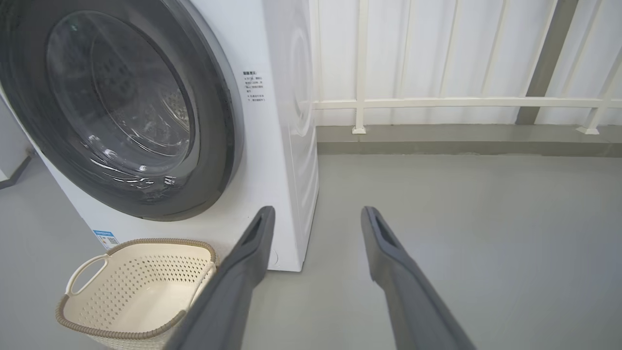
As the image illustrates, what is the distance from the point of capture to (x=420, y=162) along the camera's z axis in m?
1.132

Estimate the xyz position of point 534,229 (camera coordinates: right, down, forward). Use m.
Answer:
(0.655, 0.163, 0.681)

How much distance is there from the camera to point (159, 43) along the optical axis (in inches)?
13.21

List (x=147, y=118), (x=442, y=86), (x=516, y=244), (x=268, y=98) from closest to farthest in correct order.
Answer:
(x=268, y=98) → (x=147, y=118) → (x=516, y=244) → (x=442, y=86)

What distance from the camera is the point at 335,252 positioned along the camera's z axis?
2.207 ft

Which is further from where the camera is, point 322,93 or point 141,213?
point 322,93

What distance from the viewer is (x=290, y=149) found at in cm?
48.1

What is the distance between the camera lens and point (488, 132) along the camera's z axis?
1.179m

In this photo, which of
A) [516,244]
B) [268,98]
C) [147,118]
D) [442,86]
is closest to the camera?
[268,98]

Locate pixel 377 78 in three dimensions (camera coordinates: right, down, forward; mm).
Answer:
(314, -460, 1129)

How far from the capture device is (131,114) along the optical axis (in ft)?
1.600

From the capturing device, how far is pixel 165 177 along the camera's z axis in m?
0.468

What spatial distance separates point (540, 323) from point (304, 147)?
2.028ft

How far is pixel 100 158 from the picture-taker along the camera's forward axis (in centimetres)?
48.4

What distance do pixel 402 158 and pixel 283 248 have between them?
33.04 inches

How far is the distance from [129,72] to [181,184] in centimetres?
23.5

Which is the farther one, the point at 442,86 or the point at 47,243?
the point at 442,86

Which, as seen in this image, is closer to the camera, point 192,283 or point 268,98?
point 268,98

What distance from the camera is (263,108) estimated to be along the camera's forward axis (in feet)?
1.301

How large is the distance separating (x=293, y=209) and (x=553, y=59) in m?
1.388

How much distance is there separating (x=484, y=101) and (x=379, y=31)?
599 mm

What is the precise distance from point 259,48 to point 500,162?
117.1 centimetres

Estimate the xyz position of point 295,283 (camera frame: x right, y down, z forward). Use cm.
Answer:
(-4.1, 27.2, 59.0)
